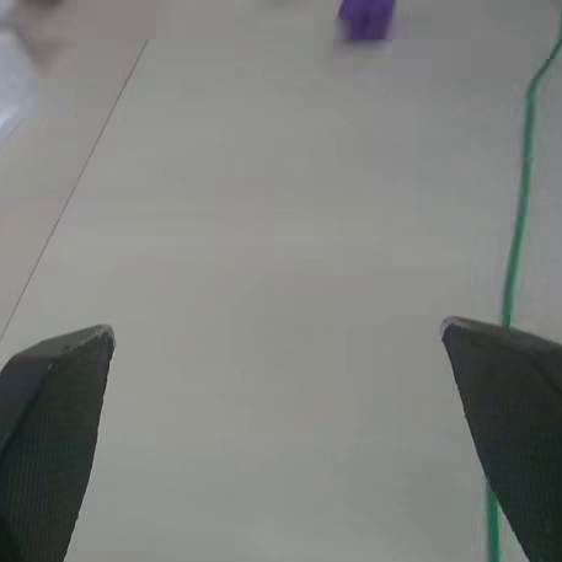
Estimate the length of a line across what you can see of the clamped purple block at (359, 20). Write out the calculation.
Physical size ≈ 3.0 cm
Endpoints: (342, 20), (391, 20)
Apparent size = 391 − 342 = 49 px
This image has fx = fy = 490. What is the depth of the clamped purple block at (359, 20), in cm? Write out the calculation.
Distance from the camera = focal length × physical size ÷ apparent size = 490 × 3.0 ÷ 49 = 30.0 cm
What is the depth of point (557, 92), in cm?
23.9
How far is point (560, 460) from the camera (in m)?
0.065
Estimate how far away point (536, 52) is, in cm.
25.4
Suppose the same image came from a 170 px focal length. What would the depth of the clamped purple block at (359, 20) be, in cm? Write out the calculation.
Distance from the camera = focal length × physical size ÷ apparent size = 170 × 3.0 ÷ 49 = 10.4 cm
